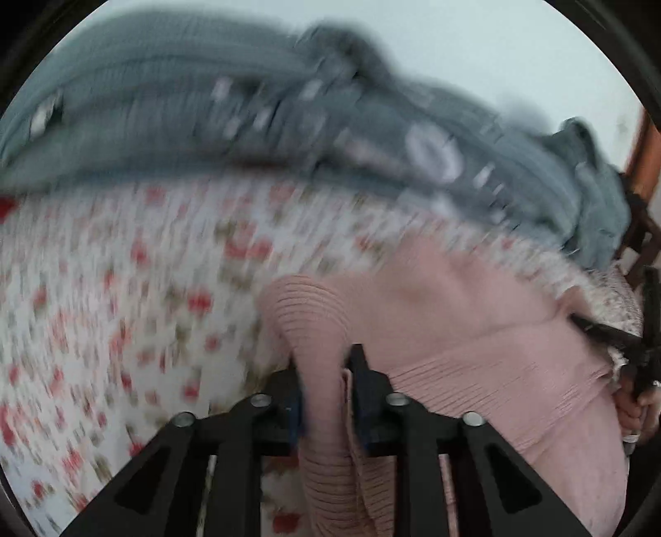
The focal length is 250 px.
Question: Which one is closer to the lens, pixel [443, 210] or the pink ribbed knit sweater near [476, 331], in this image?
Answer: The pink ribbed knit sweater near [476, 331]

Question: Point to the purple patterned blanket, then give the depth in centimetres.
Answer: I can't spot any purple patterned blanket.

